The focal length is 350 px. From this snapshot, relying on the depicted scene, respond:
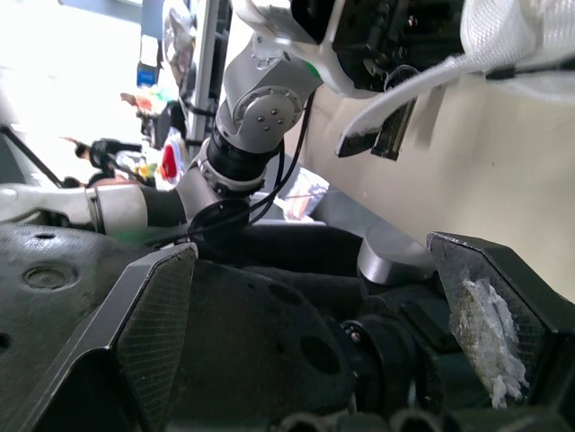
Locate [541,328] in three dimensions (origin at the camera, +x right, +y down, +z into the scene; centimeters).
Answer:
(4.4, 1.9, 6.0)

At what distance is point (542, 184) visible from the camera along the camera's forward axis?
168mm

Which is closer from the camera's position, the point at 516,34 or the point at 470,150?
the point at 516,34

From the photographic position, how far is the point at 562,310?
61 millimetres

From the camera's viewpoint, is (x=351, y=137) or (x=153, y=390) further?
(x=351, y=137)

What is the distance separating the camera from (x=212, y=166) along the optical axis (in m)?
0.32

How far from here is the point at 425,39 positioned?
0.513 ft

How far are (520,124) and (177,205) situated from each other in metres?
0.29

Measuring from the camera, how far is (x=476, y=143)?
0.661ft

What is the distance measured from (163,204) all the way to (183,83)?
4.103 ft

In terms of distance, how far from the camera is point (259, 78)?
0.768ft

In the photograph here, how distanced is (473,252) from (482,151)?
14.5 centimetres

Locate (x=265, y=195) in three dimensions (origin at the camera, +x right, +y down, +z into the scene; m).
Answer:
(-0.023, -0.023, 0.374)

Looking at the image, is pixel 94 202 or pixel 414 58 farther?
pixel 94 202

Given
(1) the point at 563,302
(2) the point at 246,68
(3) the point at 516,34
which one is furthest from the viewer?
(2) the point at 246,68

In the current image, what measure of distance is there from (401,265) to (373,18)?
0.833 ft

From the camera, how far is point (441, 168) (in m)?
0.22

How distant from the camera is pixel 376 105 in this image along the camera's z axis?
15.7cm

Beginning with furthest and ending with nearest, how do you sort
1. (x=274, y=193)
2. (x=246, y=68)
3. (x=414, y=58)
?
1. (x=274, y=193)
2. (x=246, y=68)
3. (x=414, y=58)

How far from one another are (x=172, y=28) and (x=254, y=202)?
1.33 metres

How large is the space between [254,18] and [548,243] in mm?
170

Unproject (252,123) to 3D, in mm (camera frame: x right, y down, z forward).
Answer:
(-25, -69, 259)

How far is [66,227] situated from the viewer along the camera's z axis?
0.29 meters
